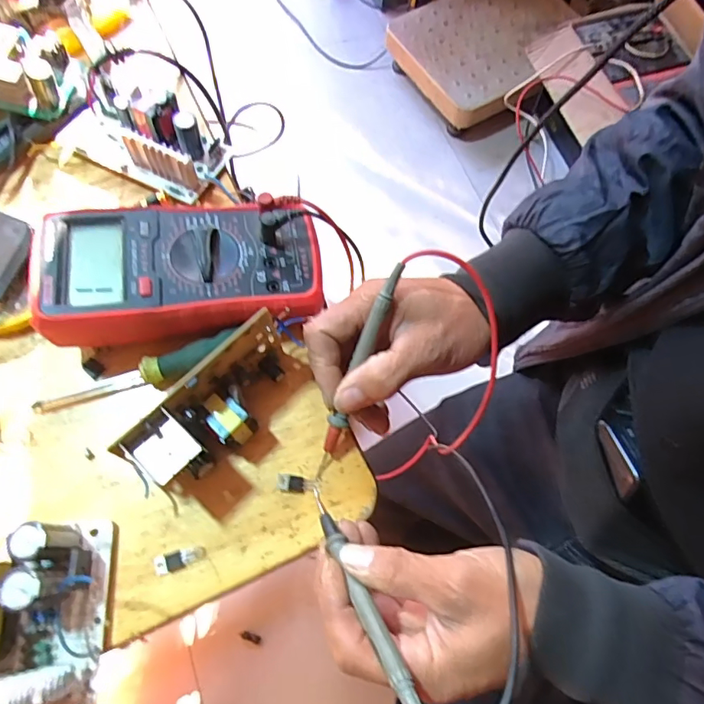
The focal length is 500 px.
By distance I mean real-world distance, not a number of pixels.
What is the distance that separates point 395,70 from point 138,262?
1.10 metres

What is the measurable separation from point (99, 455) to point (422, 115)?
1.08 m

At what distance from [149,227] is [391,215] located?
816 millimetres

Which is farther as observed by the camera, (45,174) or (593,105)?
(593,105)

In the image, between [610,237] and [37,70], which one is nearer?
[610,237]

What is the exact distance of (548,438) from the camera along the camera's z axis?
0.52 m

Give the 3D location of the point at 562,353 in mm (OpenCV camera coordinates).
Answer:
(192, 2, 452)

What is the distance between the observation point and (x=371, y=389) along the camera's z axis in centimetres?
29.2

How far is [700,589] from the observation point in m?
0.25

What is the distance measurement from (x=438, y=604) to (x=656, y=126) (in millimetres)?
330

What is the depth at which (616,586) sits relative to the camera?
0.28m

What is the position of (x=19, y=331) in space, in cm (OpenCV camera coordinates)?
(-23.4, -1.4, 35.7)

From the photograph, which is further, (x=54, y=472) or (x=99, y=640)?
(x=54, y=472)

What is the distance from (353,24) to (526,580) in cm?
137.9

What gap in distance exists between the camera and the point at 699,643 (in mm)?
230

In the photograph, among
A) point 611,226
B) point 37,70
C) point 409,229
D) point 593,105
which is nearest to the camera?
point 611,226

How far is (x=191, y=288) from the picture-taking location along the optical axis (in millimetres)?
328

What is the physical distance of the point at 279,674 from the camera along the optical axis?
741 mm

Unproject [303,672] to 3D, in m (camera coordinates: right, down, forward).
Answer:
(-0.072, 0.482, 0.735)

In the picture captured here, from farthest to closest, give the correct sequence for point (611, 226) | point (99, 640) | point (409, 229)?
point (409, 229)
point (611, 226)
point (99, 640)

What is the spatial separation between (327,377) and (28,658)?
9.04 inches

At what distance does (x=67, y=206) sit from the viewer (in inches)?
16.11

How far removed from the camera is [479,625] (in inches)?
9.40
